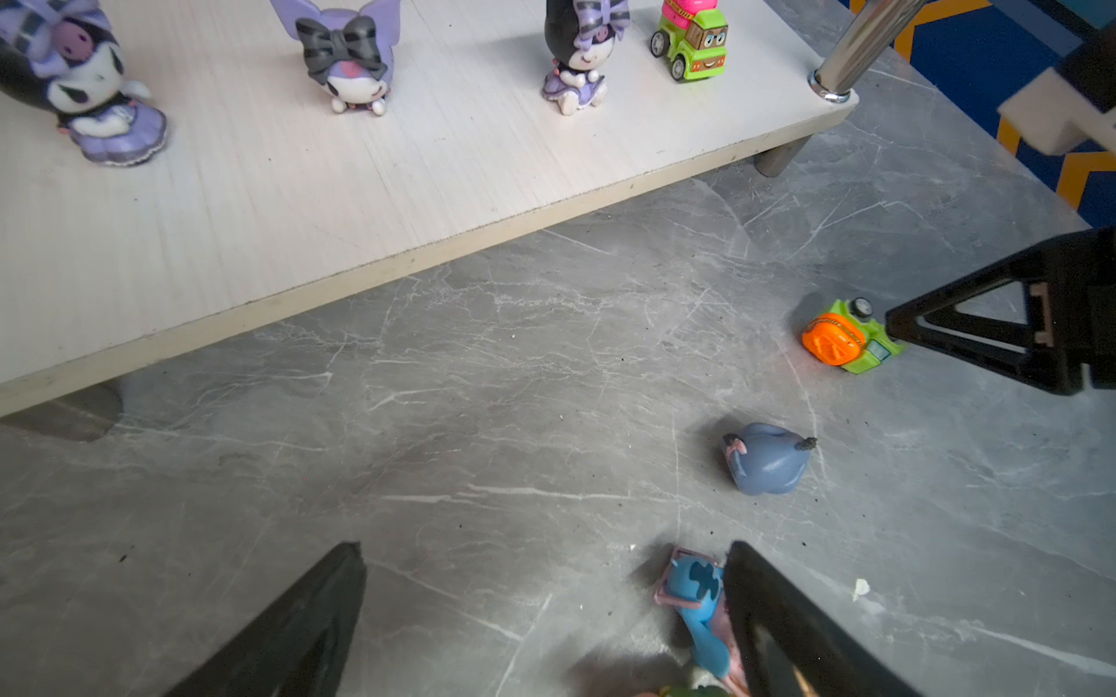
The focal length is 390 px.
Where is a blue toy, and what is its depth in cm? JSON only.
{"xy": [765, 453], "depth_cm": 19.3}
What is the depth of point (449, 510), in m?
0.189
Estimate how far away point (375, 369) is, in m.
0.210
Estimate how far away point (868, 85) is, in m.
0.416
